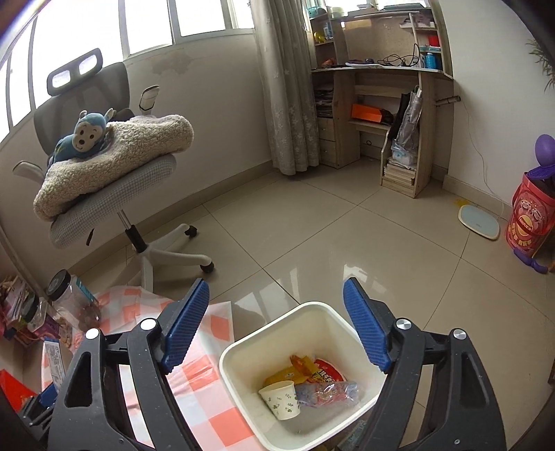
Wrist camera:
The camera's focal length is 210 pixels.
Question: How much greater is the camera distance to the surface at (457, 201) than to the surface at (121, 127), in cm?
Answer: The difference in camera distance, the surface at (457, 201) minus the surface at (121, 127), is 48.7 cm.

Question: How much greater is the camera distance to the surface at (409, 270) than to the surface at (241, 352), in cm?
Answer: The difference in camera distance, the surface at (409, 270) minus the surface at (241, 352), is 35.6 cm.

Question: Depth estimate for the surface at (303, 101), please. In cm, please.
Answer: The camera sees the surface at (303, 101) at a depth of 117.2 cm.

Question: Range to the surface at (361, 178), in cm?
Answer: Seen from the camera, the surface at (361, 178) lies at a depth of 130.5 cm.

